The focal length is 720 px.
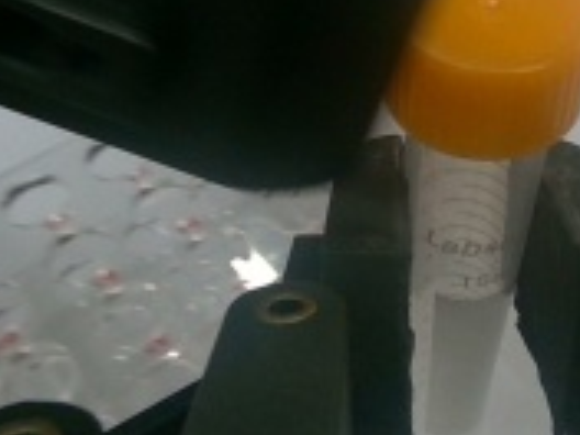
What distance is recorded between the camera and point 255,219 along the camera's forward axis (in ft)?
0.63

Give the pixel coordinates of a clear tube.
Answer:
(463, 354)

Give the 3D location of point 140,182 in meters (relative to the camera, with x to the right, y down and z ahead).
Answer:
(-0.040, -0.009, 0.204)

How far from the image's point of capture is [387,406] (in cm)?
7.8

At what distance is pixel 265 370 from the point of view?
0.06 metres

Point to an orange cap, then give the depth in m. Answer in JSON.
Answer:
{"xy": [495, 51], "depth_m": 0.057}

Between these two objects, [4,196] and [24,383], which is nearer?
[24,383]

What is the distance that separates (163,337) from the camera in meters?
0.17

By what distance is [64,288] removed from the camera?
7.30 inches

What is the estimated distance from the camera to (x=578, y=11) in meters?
0.06

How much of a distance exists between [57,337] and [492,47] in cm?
14.5

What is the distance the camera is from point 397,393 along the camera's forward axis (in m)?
0.08

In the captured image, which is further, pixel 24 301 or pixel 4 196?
pixel 4 196

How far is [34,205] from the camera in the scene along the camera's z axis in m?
0.20

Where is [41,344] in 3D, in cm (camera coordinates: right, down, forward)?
(-5.6, 2.9, 17.7)

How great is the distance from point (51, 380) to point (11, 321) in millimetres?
20

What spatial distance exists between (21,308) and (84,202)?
33 mm

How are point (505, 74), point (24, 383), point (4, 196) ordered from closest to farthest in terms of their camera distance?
1. point (505, 74)
2. point (24, 383)
3. point (4, 196)
